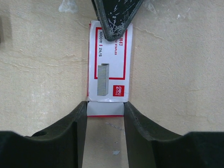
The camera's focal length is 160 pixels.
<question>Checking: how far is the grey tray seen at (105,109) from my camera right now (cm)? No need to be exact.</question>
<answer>14</answer>
